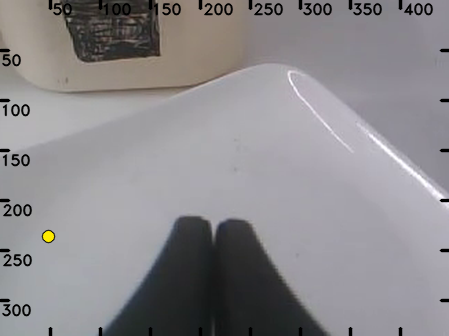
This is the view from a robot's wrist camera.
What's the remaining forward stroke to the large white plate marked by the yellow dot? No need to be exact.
18 centimeters
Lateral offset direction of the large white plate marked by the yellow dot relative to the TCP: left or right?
left
